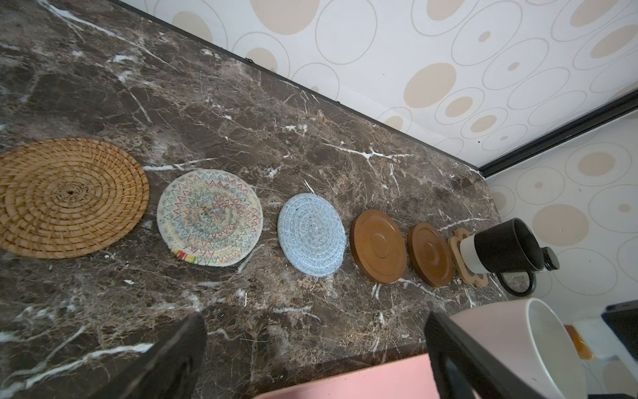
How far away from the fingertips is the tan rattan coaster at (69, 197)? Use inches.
9.5
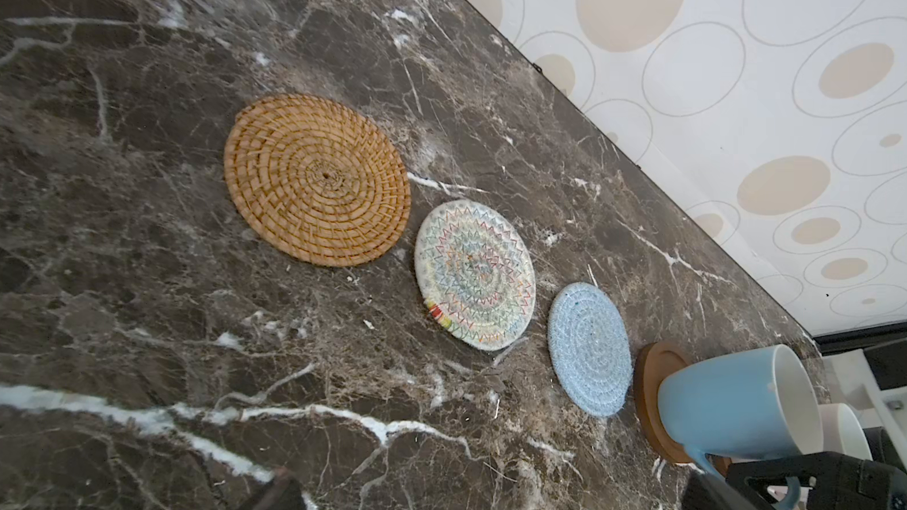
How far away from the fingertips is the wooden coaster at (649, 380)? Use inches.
12.4
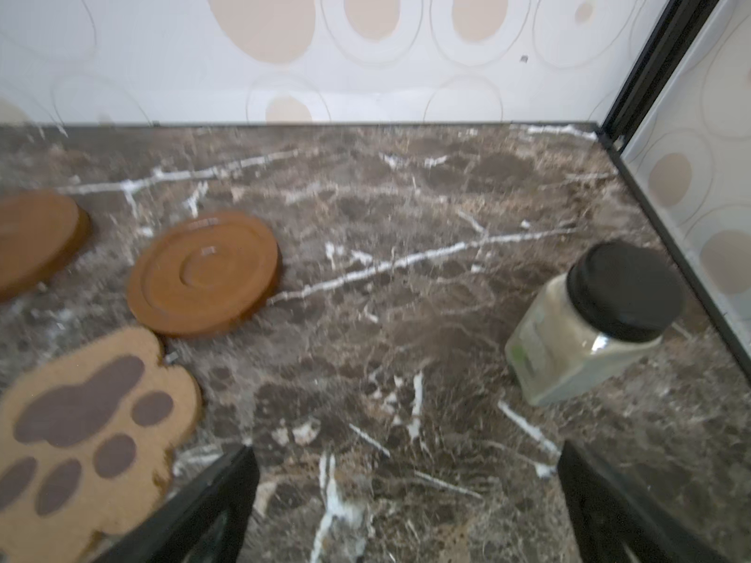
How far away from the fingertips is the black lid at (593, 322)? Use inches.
3.7
